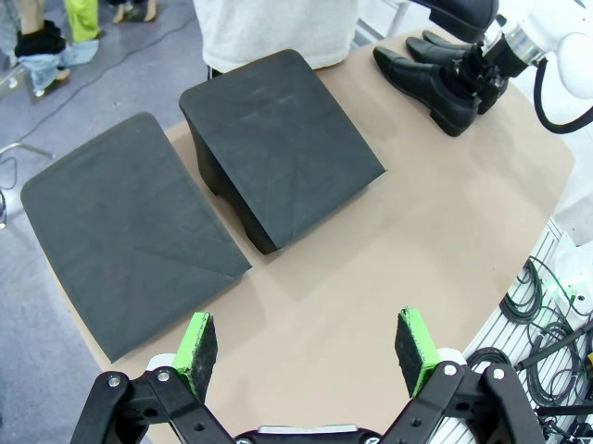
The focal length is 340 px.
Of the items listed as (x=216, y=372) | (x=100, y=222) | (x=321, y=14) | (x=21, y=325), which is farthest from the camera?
(x=21, y=325)

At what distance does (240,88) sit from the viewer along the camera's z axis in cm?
44.5

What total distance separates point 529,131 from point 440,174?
0.408 meters

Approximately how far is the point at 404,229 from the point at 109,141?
1.513 feet

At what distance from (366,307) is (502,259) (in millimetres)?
302

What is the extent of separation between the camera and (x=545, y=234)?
779 mm

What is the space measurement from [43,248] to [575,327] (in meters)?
1.178

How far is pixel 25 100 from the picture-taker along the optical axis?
4.974 ft

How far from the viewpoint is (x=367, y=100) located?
63.5 cm

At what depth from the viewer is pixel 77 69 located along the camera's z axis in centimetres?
165.9

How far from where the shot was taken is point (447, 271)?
0.518 meters

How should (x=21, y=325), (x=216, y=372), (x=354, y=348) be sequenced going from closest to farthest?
(x=216, y=372)
(x=354, y=348)
(x=21, y=325)

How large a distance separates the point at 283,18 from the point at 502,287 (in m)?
0.611

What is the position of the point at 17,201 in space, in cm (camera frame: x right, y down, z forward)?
(-143.6, -12.5, 128.4)

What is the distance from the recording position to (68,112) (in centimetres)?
153.6

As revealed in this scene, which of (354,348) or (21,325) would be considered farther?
(21,325)

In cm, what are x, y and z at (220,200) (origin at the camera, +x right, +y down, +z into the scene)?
(-11.4, -3.8, 49.5)

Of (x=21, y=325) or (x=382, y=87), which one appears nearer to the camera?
(x=382, y=87)

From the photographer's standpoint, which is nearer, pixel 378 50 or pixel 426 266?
pixel 426 266

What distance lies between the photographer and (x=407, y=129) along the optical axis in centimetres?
62.4

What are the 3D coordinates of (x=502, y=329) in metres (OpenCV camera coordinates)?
(0.481, 0.244, 0.652)

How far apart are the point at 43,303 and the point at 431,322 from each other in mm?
1493

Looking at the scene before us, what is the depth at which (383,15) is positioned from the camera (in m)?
2.084
